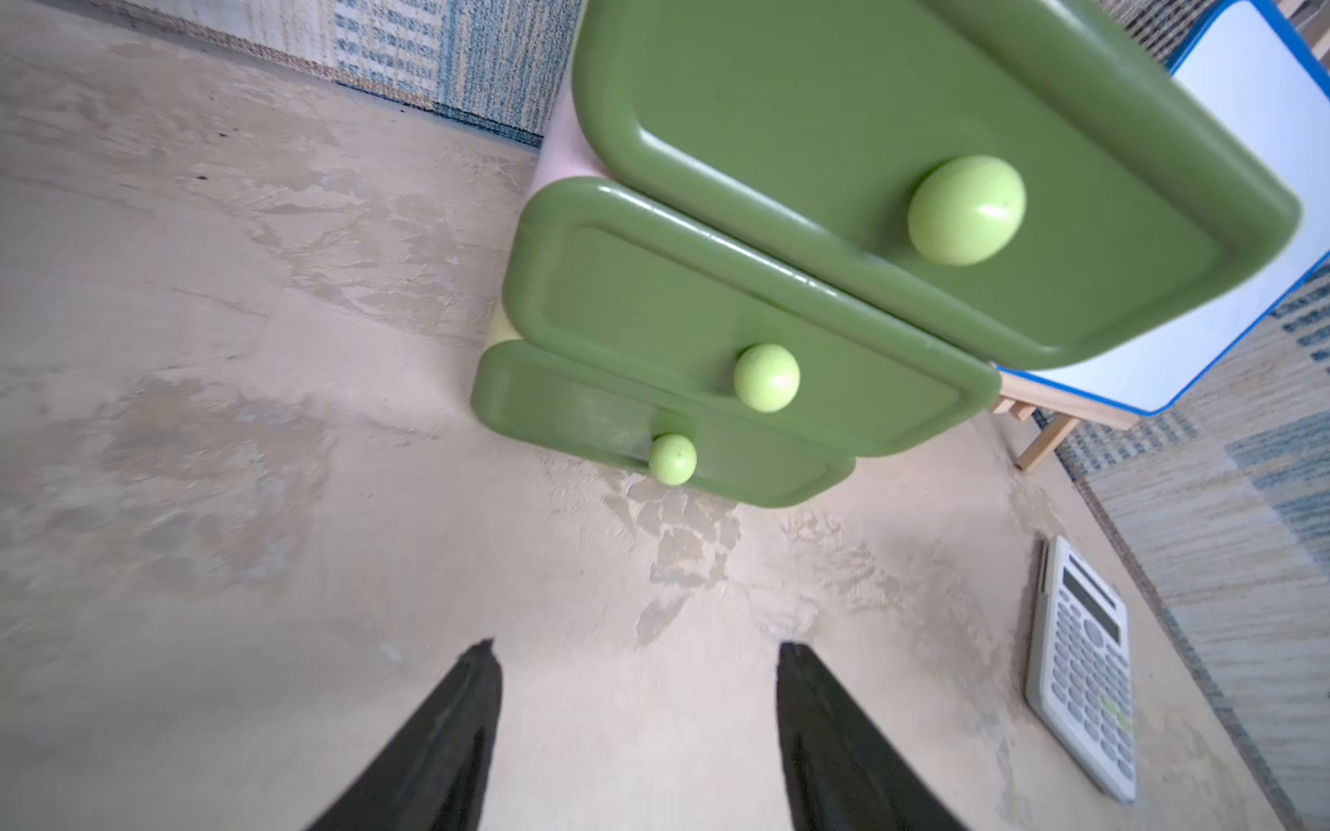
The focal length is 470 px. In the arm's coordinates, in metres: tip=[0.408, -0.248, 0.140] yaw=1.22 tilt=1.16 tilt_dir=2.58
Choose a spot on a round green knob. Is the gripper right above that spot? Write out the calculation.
Round green knob: at (967, 206)
Where the gripper would land: (509, 721)
Error right in the picture ≈ 0.046 m
Error up in the picture ≈ 0.080 m
Picture right, in the arm's axes = (cos(yaw), sin(yaw)) = (cos(1.22), sin(1.22)) = (0.344, 0.939)
Picture up, in the arm's axes = (-sin(yaw), cos(yaw)) = (-0.939, 0.344)
Move = error right · picture right + error up · picture up = 0.046 · (0.344, 0.939) + 0.080 · (-0.939, 0.344) = (-0.059, 0.071) m
Target = tip + move = (0.408, -0.248) + (-0.059, 0.071) = (0.349, -0.177) m
Distance to move = √((-0.059)² + 0.071²) = 0.092 m
Lined up (within 0.02 m)? 0.092 ≥ 0.02, so no
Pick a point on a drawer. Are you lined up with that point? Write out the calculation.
Drawer: at (634, 292)
Where the gripper would land: (509, 721)
Error right in the picture ≈ -0.007 m, ignoring height (the point only appears right of the landing spot because of the viewpoint)
Error up in the picture ≈ 0.095 m
Picture right, in the arm's axes = (cos(yaw), sin(yaw)) = (cos(1.22), sin(1.22)) = (0.344, 0.939)
Picture up, in the arm's axes = (-sin(yaw), cos(yaw)) = (-0.939, 0.344)
Move = error right · picture right + error up · picture up = -0.007 · (0.344, 0.939) + 0.095 · (-0.939, 0.344) = (-0.092, 0.026) m
Target = tip + move = (0.408, -0.248) + (-0.092, 0.026) = (0.316, -0.222) m
Distance to move = √((-0.092)² + 0.026²) = 0.096 m
Lined up (within 0.02 m)? 0.096 ≥ 0.02, so no
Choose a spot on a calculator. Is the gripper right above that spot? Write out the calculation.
Calculator: at (1078, 679)
Where the gripper would land: (509, 721)
Error right in the picture ≈ 0.381 m
Error up in the picture ≈ 0.032 m
Picture right, in the arm's axes = (cos(yaw), sin(yaw)) = (cos(1.22), sin(1.22)) = (0.344, 0.939)
Picture up, in the arm's axes = (-sin(yaw), cos(yaw)) = (-0.939, 0.344)
Move = error right · picture right + error up · picture up = 0.381 · (0.344, 0.939) + 0.032 · (-0.939, 0.344) = (0.101, 0.369) m
Target = tip + move = (0.408, -0.248) + (0.101, 0.369) = (0.509, 0.121) m
Distance to move = √(0.101² + 0.369²) = 0.383 m
Lined up (within 0.02 m)? 0.383 ≥ 0.02, so no
